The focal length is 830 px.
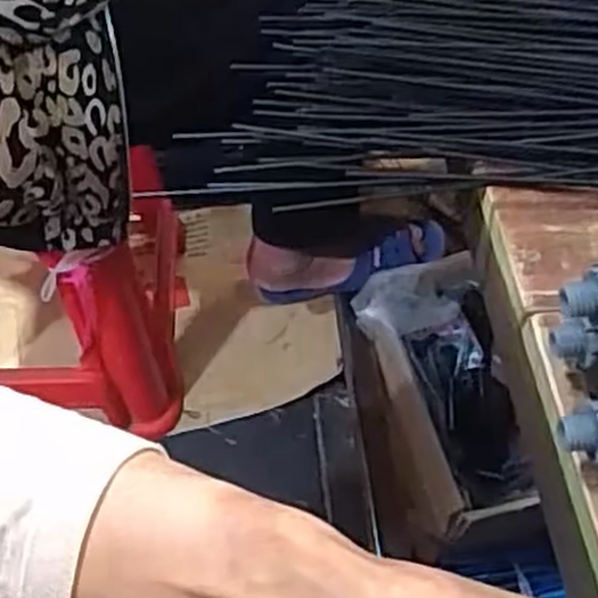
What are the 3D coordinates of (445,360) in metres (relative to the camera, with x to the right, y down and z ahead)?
(0.174, 0.071, 0.996)

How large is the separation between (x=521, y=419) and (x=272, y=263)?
34.5 centimetres

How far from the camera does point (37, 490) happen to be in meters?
0.31

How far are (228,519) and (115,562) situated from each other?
4.5 cm

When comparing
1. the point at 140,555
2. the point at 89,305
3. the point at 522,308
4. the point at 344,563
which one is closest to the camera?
the point at 344,563

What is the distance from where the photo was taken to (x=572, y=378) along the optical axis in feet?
1.24

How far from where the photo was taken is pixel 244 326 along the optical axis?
4.074 feet

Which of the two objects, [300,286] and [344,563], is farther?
[300,286]

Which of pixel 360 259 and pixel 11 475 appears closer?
pixel 11 475

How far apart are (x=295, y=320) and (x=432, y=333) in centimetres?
28.9

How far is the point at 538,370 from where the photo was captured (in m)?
0.40

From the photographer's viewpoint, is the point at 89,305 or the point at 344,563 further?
the point at 89,305

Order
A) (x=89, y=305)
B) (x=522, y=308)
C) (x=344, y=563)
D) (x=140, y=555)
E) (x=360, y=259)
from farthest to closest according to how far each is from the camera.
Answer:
(x=360, y=259), (x=89, y=305), (x=522, y=308), (x=140, y=555), (x=344, y=563)

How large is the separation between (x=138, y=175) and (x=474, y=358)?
59.0 cm

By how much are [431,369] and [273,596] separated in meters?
0.74

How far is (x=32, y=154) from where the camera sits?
671 millimetres

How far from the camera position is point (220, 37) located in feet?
2.23

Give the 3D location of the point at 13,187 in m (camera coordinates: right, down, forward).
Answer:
(-0.239, -0.094, 0.687)

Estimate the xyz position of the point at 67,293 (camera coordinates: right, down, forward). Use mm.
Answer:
(-251, -7, 901)

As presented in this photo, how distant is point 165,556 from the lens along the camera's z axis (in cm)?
29.4

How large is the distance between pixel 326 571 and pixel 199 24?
1.716 feet

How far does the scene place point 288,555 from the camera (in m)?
0.27

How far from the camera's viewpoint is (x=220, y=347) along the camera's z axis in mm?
1241
